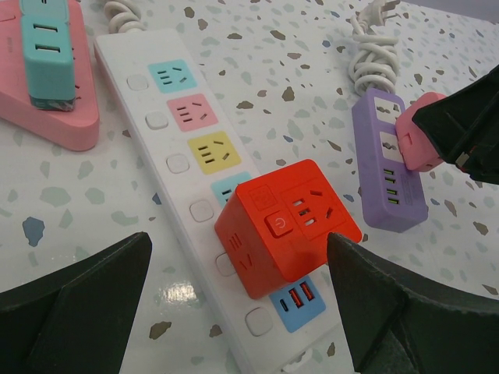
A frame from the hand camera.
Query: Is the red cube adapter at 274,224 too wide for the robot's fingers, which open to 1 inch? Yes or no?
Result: Yes
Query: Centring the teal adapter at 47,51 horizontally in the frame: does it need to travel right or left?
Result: Right
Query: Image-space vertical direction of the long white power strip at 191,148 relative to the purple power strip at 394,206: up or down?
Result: Up
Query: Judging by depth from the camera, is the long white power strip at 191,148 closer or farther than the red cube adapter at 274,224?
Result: Farther
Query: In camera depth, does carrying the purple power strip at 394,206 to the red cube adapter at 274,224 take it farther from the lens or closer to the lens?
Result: Closer
